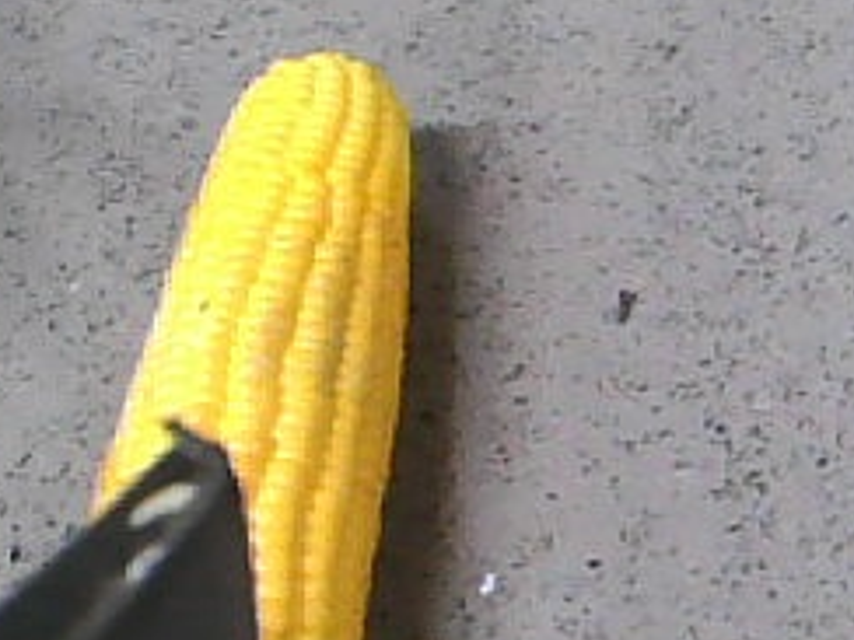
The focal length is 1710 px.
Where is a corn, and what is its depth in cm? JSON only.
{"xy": [299, 299], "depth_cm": 31.3}
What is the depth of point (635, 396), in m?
0.343
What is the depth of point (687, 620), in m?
0.310
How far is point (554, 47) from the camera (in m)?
0.413
